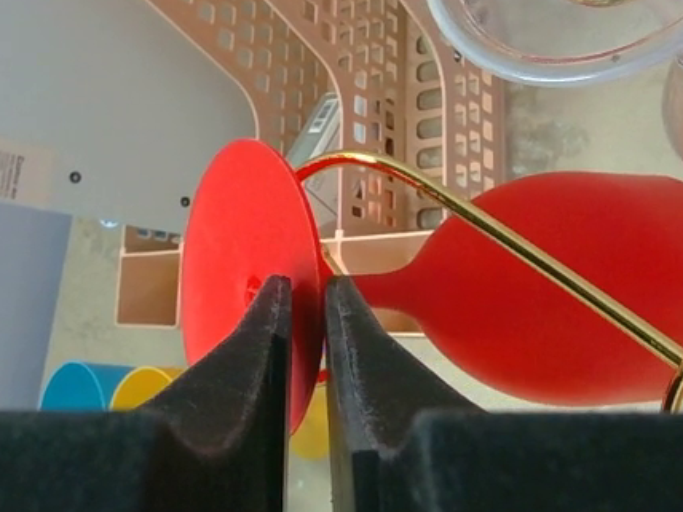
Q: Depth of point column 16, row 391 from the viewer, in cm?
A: 82.3 centimeters from the camera.
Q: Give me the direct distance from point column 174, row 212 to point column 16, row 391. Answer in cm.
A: I'd say 44.5 centimeters.
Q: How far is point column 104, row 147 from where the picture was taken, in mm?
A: 481 millimeters, roughly.
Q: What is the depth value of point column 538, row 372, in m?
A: Looks like 0.189 meters.
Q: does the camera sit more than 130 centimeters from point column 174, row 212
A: No
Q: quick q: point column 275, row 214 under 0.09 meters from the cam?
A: No
